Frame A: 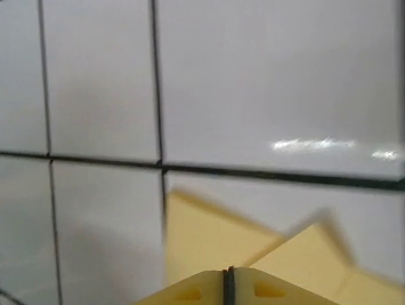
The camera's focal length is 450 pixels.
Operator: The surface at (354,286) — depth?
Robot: 5 inches
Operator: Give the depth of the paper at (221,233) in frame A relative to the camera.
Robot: 6 inches
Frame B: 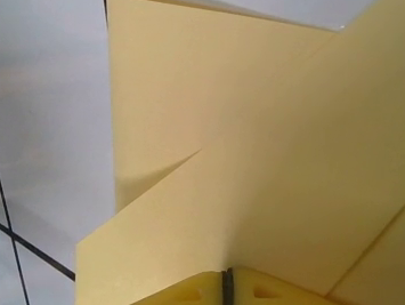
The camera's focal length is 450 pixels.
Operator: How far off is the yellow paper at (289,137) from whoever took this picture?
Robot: 3 inches
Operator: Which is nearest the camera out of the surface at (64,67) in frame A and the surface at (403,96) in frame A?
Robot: the surface at (403,96) in frame A
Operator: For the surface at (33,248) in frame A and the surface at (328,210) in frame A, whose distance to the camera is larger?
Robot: the surface at (33,248) in frame A
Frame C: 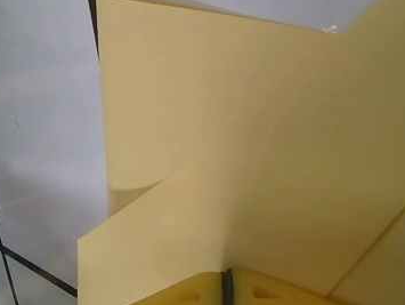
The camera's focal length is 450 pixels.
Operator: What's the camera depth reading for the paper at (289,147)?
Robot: 3 inches
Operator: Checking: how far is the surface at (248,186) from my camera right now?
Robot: 3 inches
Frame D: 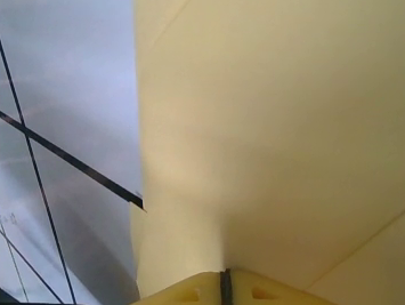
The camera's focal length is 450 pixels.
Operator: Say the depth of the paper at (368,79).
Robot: 2 inches
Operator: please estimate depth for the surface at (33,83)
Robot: 6 inches
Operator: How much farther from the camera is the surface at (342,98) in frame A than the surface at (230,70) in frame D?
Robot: 2 inches
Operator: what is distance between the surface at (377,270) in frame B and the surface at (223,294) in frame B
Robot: 1 inch
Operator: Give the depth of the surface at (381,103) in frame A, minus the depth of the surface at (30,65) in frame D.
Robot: -1 inch
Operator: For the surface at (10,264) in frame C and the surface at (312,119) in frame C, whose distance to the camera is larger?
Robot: the surface at (10,264) in frame C
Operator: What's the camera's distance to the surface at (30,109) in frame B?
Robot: 6 inches
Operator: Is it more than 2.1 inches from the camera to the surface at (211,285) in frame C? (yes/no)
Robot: yes
